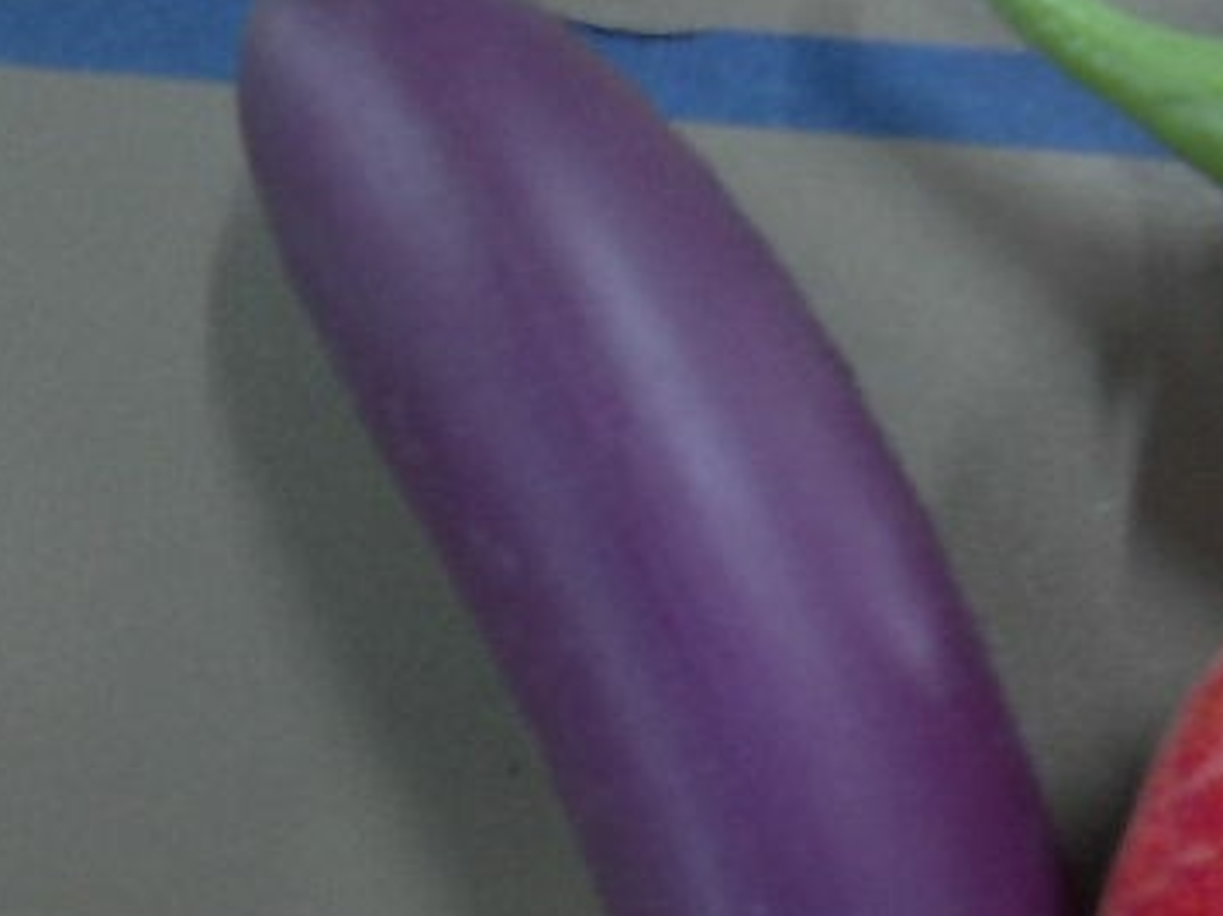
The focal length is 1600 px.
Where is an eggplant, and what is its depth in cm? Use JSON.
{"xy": [639, 459], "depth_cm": 12.9}
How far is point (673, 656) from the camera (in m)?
0.13
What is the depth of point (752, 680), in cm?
12.8
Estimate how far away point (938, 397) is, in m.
0.17
